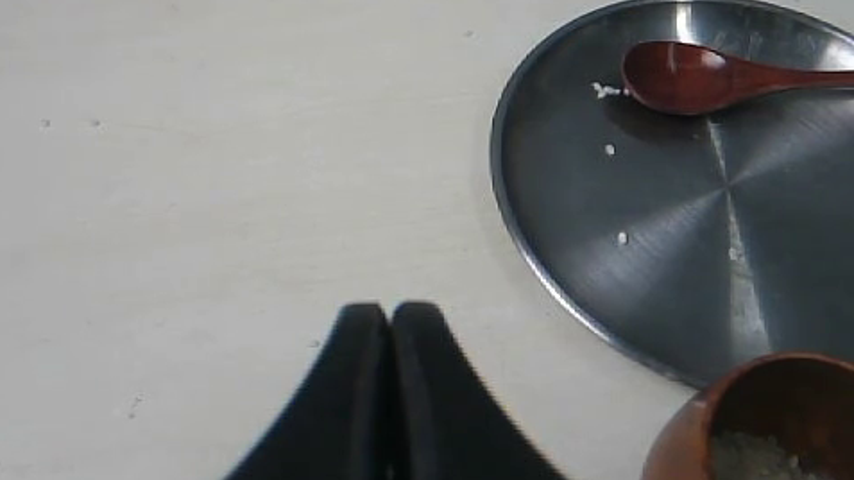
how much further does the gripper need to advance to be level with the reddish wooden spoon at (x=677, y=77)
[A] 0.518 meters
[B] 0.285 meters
B
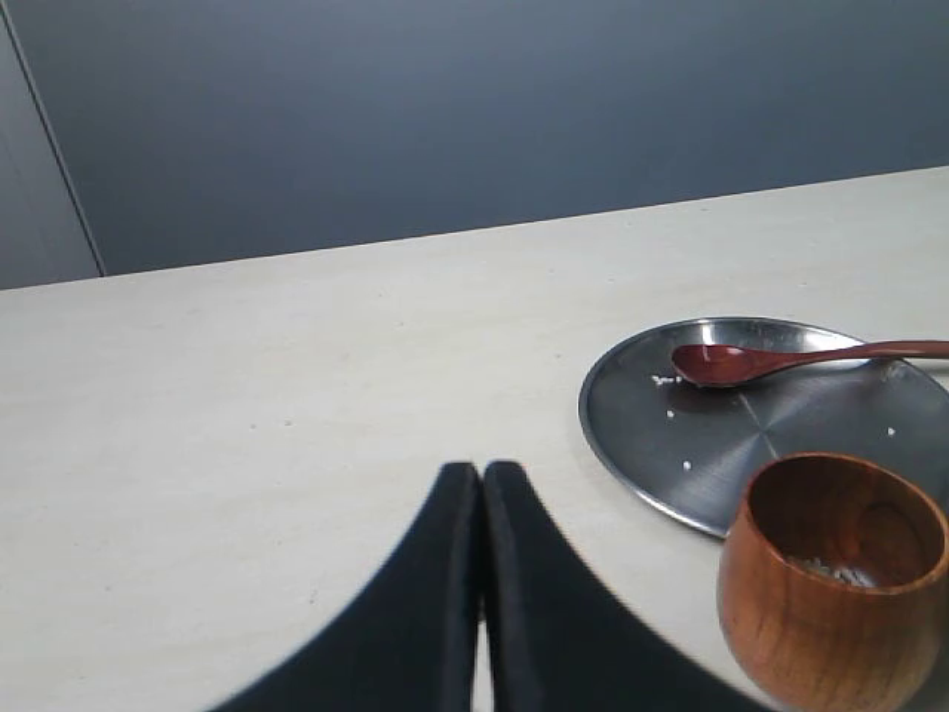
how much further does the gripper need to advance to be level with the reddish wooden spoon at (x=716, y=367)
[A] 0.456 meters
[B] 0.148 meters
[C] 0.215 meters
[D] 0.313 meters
D
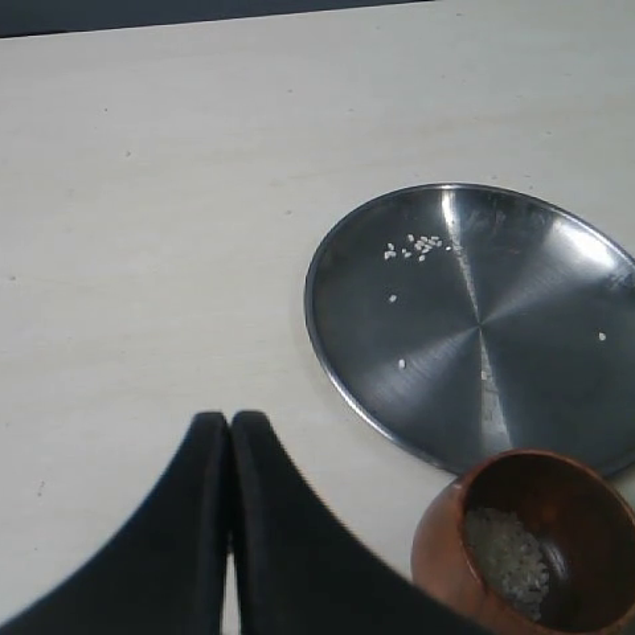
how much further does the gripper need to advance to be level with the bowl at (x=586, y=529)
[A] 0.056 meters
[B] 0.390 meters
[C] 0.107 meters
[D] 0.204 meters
C
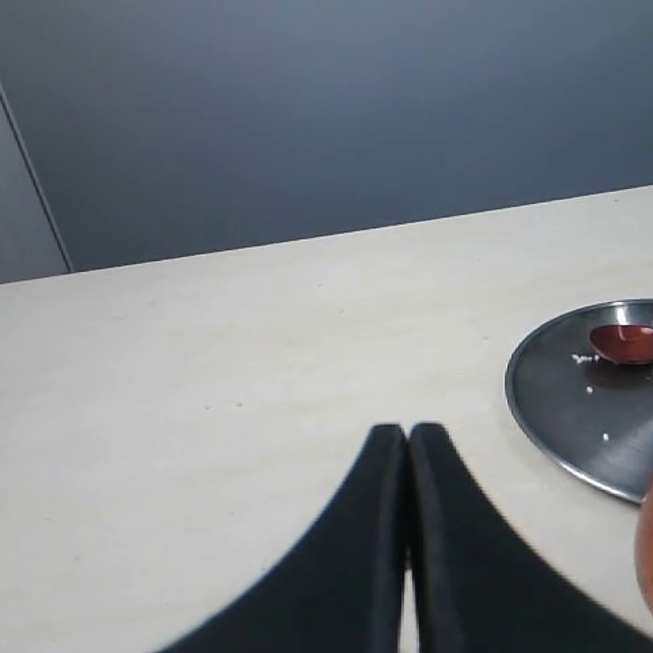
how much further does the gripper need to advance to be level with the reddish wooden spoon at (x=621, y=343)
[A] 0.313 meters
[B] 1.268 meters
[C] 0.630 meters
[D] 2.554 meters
A
